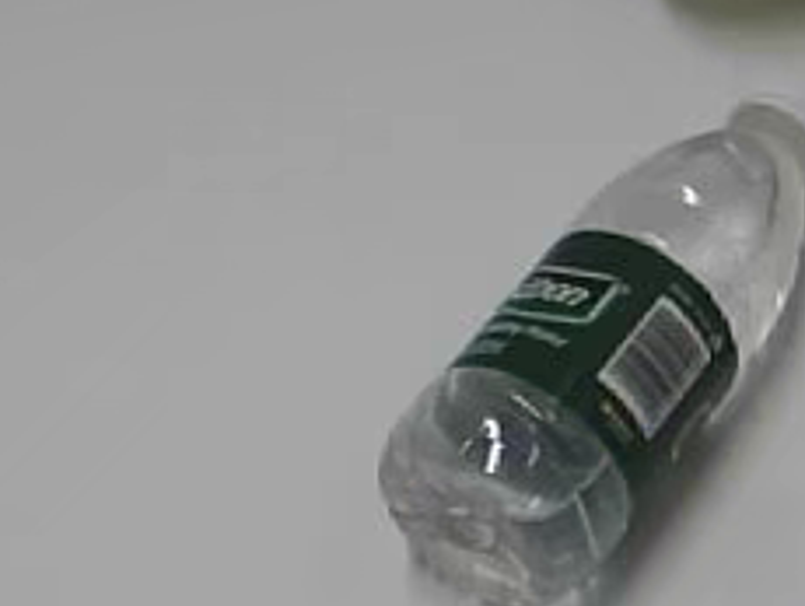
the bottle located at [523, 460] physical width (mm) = 56
